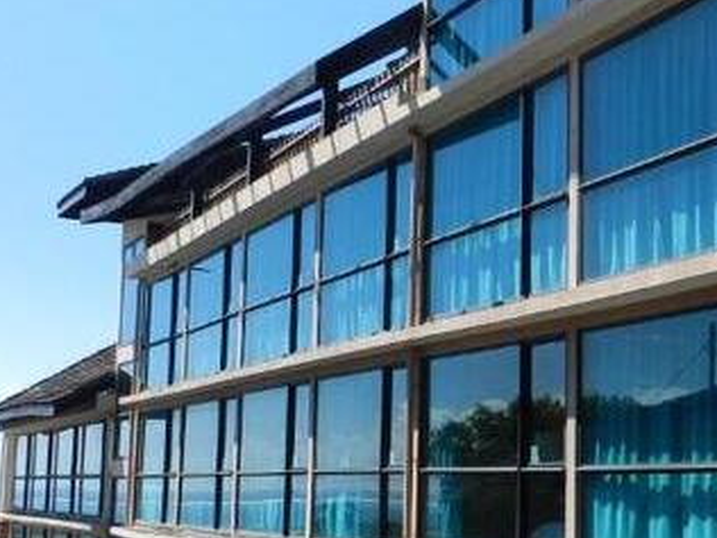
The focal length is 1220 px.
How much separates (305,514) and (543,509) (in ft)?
19.5

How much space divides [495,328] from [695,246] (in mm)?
2985

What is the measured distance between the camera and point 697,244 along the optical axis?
9.21 metres

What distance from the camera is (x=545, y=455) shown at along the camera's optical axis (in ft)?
36.7

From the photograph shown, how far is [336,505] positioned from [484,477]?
151 inches

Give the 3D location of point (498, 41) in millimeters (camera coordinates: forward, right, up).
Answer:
(12604, 1447, 2331)

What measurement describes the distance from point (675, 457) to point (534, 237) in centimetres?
296

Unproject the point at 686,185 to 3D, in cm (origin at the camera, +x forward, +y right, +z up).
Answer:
(946, 259, 67)

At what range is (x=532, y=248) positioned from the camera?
11.6 m

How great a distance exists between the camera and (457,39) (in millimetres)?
13489

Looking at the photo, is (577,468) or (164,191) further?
(164,191)

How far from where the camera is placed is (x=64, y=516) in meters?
29.4

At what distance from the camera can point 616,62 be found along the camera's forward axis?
1061 centimetres

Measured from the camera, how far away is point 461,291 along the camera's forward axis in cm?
1292

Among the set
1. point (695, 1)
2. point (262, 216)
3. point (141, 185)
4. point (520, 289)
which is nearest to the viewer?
point (695, 1)

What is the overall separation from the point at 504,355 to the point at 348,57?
5.32 metres

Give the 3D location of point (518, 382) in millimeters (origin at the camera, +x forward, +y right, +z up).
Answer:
(11802, 1564, -1107)

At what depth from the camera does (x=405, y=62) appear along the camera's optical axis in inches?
585

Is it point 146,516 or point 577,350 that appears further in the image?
point 146,516

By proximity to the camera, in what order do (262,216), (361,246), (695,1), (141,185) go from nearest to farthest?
1. (695,1)
2. (361,246)
3. (262,216)
4. (141,185)

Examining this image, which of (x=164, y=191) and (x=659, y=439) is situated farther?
(x=164, y=191)

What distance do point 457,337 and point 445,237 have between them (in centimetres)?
126

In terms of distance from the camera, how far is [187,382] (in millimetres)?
21223
